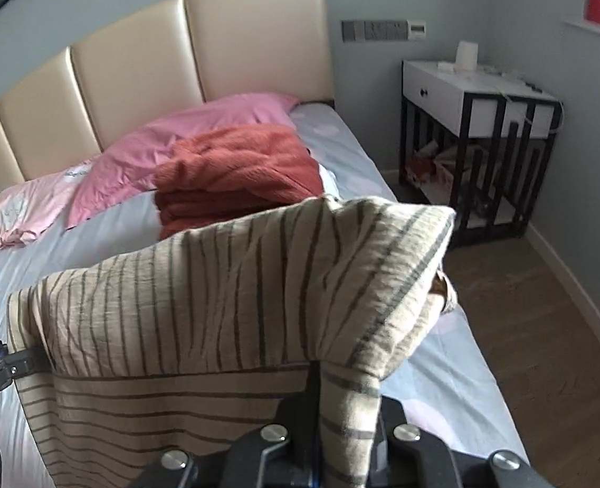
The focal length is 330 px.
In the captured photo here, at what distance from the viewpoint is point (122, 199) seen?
2.663 feet

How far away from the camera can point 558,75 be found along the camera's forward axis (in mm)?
714

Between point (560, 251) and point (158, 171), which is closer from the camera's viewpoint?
point (158, 171)

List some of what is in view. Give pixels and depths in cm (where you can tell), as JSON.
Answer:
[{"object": "rust-red blanket", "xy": [238, 171], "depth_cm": 32.0}, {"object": "beige striped garment", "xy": [218, 298]}, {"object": "bed", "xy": [450, 377], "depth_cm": 29.3}, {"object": "white nightstand", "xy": [477, 92], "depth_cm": 71.1}]

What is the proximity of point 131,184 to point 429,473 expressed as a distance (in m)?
0.930

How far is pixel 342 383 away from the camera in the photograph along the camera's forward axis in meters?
0.084

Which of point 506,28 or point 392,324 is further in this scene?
point 506,28

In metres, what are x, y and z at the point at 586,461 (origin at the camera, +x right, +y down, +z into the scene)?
(0.713, 0.527, 0.448)

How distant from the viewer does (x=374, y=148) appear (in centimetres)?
125.5

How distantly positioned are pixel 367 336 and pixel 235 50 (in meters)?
1.111

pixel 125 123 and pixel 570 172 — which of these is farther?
pixel 125 123

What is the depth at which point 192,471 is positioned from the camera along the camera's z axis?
0.064m

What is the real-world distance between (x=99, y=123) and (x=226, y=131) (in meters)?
0.977

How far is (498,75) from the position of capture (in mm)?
859

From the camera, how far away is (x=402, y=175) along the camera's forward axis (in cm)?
132.9

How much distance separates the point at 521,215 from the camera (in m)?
1.010

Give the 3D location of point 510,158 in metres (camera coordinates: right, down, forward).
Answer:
(0.617, -0.282, 0.827)

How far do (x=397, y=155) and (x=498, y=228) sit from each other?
0.505 meters
